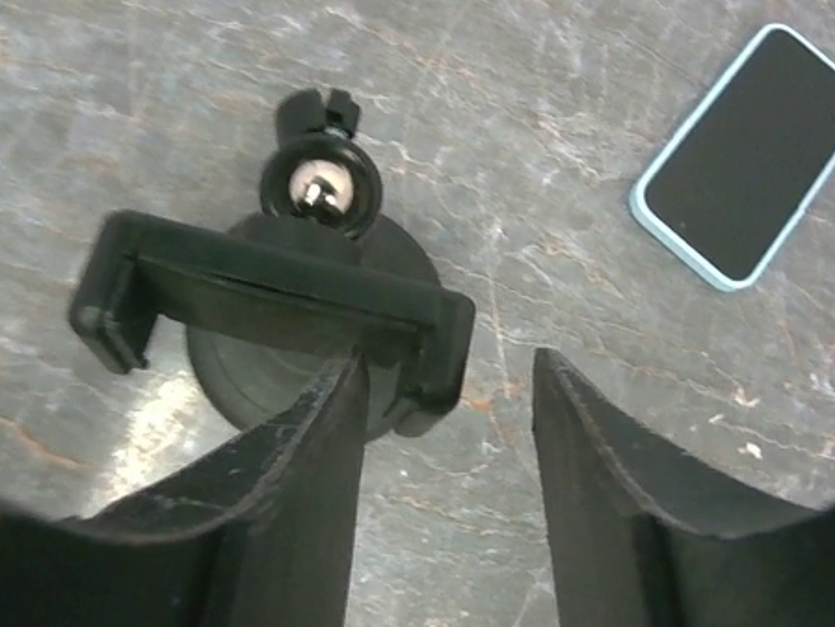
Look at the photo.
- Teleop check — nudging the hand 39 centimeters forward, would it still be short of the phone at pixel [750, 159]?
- no
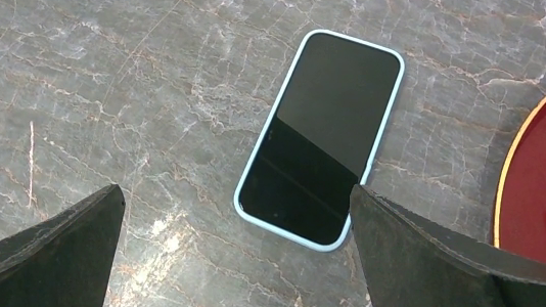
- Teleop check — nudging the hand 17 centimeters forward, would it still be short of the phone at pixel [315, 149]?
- no
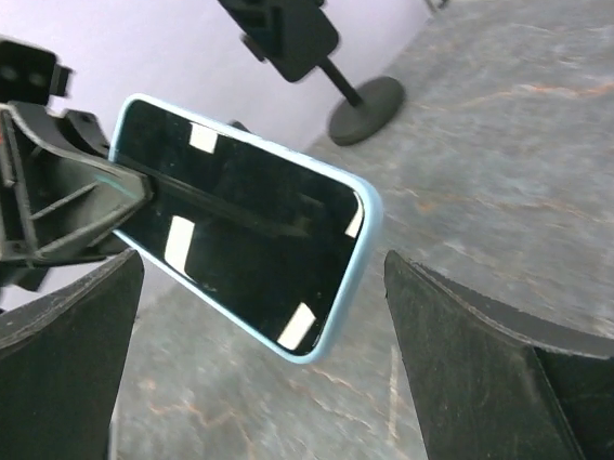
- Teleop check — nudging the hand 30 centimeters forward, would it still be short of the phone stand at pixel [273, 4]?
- yes
